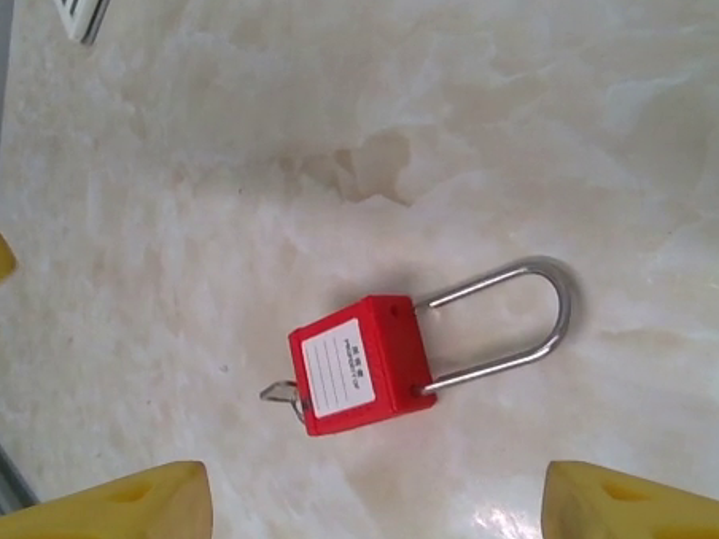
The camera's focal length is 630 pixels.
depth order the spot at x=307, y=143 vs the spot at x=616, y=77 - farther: the spot at x=307, y=143
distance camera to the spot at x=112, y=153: 15.9 inches
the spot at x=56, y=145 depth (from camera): 19.0 inches
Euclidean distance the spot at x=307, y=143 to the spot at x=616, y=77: 5.2 inches
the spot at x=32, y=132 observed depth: 20.8 inches
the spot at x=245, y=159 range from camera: 11.5 inches
